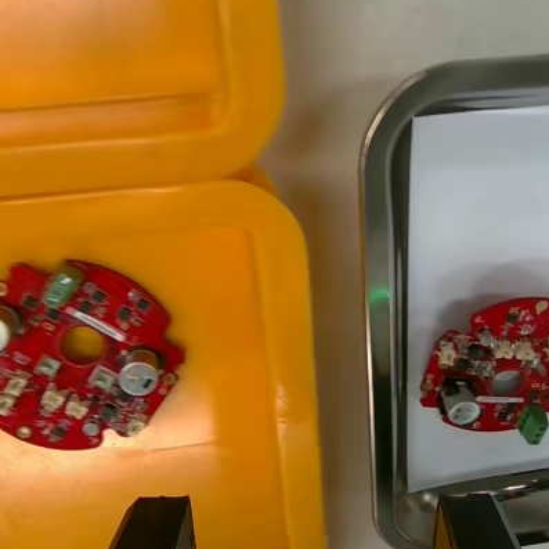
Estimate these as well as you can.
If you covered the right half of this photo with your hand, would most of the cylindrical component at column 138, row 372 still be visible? yes
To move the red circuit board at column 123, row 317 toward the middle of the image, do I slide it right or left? right
